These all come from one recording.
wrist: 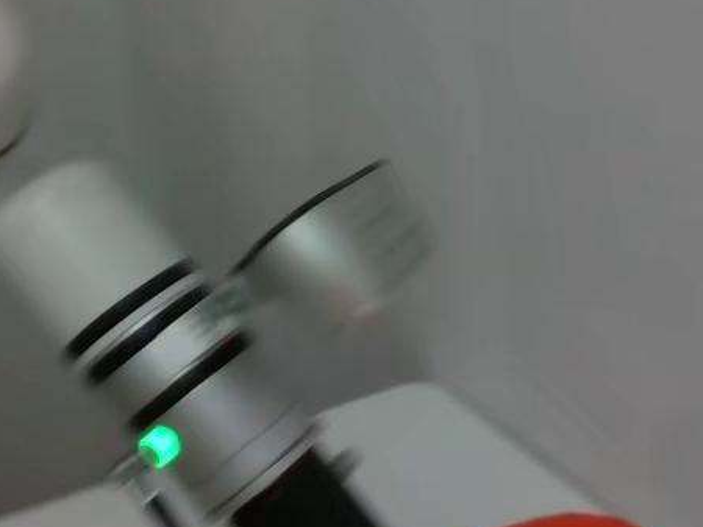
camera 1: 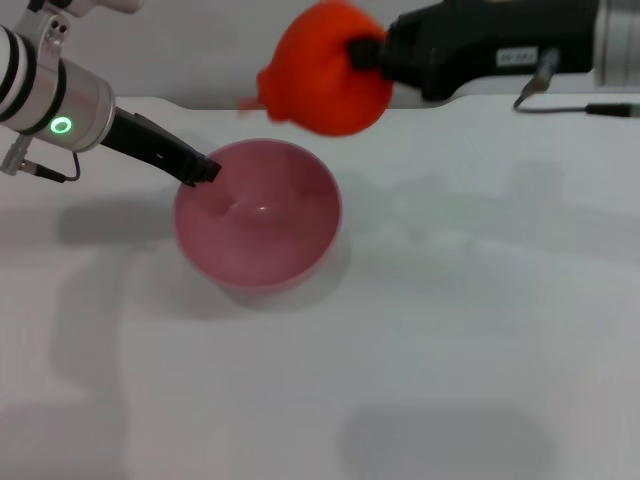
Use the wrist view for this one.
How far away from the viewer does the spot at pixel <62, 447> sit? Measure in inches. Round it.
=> 51 inches
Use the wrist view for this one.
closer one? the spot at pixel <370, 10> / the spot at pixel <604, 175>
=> the spot at pixel <604, 175>
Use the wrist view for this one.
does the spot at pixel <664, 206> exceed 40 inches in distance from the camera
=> no
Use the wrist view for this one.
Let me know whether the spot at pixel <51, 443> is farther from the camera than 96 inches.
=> no
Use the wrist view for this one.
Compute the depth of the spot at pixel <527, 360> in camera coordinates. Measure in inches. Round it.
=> 32 inches
